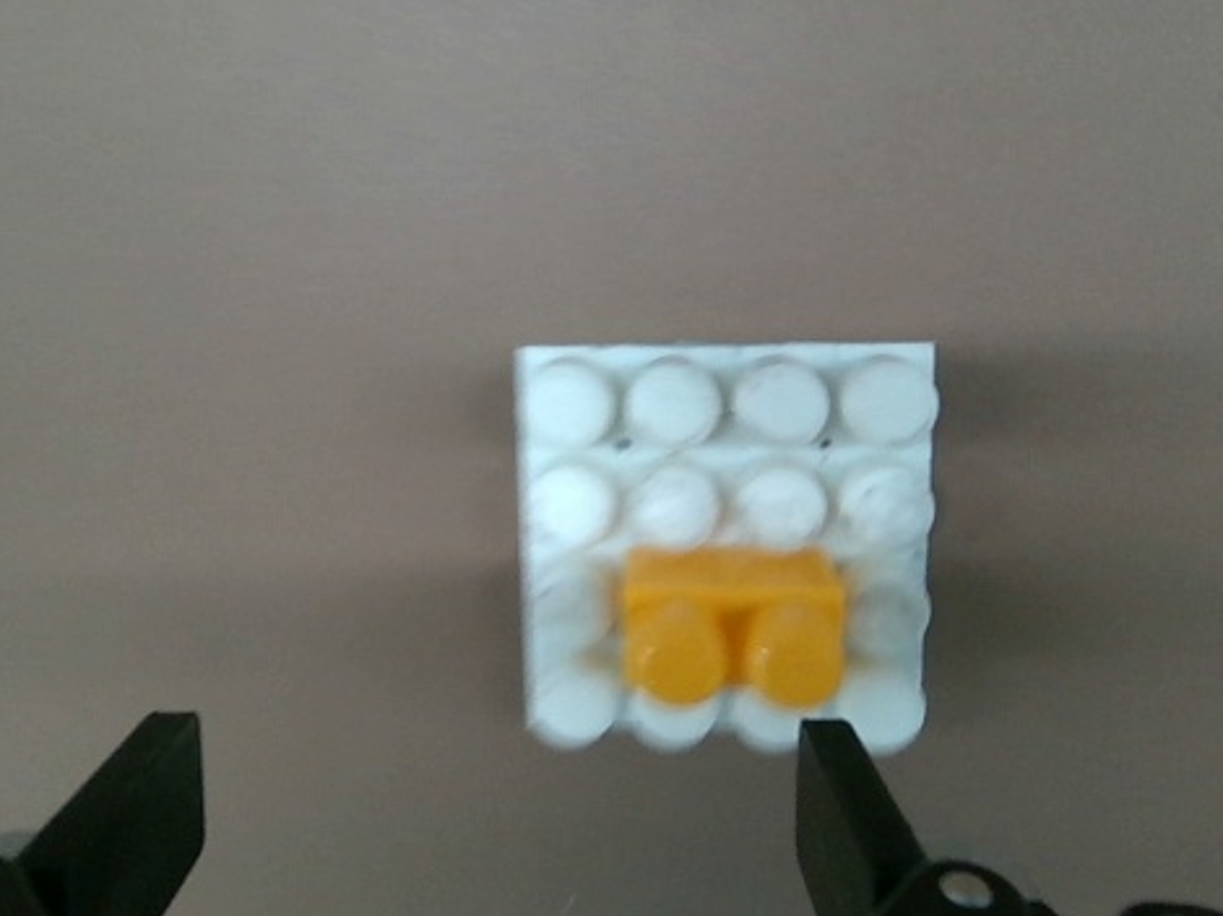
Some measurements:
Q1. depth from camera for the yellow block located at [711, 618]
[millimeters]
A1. 279 millimeters

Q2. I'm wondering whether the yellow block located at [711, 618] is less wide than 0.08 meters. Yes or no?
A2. yes

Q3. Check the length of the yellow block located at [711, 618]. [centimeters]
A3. 6.0 centimeters

